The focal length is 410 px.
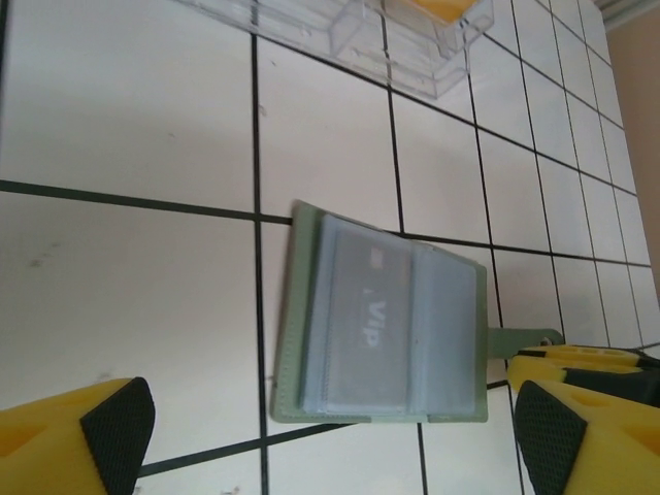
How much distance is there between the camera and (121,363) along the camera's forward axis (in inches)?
5.79

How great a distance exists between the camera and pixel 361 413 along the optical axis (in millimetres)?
198

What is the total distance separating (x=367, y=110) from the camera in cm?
25.3

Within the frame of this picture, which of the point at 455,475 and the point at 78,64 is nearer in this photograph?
the point at 78,64

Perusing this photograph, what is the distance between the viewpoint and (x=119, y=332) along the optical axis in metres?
0.15

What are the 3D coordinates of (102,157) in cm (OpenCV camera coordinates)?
(-8.7, -3.6, 15.6)

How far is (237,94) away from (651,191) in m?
0.64

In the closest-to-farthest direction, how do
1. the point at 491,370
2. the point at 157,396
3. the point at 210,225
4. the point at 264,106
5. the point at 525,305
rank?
1. the point at 157,396
2. the point at 210,225
3. the point at 264,106
4. the point at 491,370
5. the point at 525,305

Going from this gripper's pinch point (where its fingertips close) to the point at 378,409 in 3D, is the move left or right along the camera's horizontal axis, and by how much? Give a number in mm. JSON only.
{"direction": "right", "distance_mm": 24}

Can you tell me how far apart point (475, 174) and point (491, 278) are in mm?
81

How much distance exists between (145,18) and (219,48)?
0.03 m

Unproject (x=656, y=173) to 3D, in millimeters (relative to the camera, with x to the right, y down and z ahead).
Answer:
(472, -109, 580)

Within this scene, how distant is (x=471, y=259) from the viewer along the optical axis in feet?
0.96

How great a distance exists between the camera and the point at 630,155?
0.60m

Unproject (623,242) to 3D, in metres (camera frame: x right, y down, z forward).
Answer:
(0.363, -0.009, 0.496)

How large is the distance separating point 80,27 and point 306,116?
107mm

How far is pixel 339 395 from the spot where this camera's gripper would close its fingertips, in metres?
0.10

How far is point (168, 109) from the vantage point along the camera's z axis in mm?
175

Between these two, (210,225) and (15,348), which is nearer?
(15,348)

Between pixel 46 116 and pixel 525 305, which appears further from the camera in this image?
pixel 525 305

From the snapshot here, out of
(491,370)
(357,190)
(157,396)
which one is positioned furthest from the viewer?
(491,370)

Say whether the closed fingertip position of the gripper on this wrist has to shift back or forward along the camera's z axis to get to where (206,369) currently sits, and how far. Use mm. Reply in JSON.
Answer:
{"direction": "forward", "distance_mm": 72}

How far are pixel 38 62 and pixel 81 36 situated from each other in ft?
0.07

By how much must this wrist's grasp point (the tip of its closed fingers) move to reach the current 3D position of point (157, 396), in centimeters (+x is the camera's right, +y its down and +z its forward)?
(-6.6, 2.1, 5.9)

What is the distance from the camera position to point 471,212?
0.30m

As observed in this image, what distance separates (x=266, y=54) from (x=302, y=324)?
0.14 m

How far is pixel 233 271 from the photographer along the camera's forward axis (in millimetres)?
180
